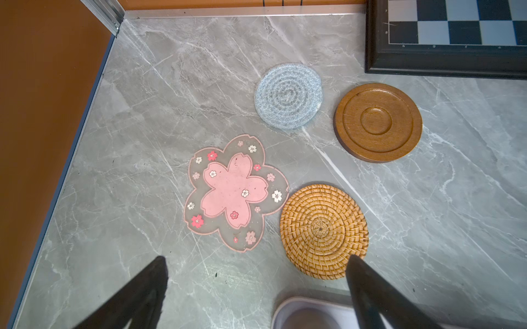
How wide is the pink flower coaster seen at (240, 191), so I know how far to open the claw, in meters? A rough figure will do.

Approximately 0.14 m.

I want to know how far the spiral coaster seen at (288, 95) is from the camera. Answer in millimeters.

Roughly 288 mm.

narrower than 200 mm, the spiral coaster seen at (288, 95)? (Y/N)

Y

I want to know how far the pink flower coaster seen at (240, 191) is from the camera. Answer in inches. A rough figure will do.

Depth: 10 in.

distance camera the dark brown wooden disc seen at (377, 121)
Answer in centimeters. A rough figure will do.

The dark brown wooden disc seen at (377, 121) sits about 26 cm away.

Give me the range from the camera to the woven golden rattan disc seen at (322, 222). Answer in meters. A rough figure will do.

It's 0.24 m away.

